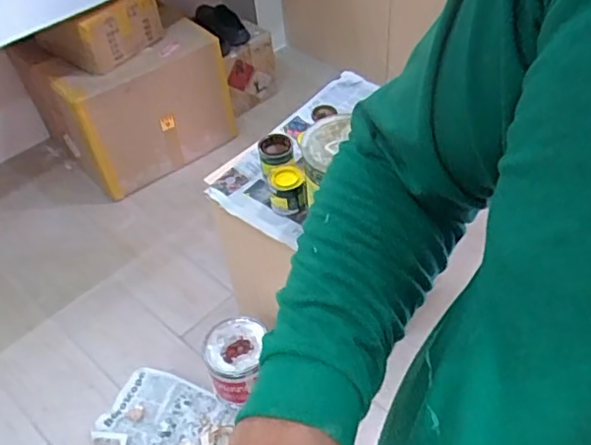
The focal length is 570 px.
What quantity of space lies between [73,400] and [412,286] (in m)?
1.418

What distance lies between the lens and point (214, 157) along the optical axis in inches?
88.98

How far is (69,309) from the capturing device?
1.721 m

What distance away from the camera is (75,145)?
208.3 centimetres

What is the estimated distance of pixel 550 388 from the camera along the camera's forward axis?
0.216m

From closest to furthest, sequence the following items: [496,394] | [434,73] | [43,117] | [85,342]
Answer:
[496,394]
[434,73]
[85,342]
[43,117]

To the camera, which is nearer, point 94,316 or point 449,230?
point 449,230

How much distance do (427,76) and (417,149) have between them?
40 millimetres

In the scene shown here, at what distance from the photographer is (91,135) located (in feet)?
6.316

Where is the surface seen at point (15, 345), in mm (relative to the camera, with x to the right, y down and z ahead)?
(-789, 349, 1689)

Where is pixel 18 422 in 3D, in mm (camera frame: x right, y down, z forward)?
(-705, 513, 1516)

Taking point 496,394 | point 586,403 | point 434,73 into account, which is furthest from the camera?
point 434,73

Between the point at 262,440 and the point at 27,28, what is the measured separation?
1.675 m

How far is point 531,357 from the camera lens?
22.6 cm

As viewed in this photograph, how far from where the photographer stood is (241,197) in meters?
1.218

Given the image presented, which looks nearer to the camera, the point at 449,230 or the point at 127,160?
the point at 449,230

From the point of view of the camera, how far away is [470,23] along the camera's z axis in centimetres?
27.5

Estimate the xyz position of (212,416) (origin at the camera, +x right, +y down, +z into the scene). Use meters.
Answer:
(-0.203, 0.484, 1.433)

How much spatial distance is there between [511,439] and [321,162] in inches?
30.50

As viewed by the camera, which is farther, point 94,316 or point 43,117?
point 43,117

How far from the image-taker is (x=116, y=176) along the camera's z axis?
6.603 ft

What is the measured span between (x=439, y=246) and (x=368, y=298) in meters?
0.081

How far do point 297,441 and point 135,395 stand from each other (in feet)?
4.460
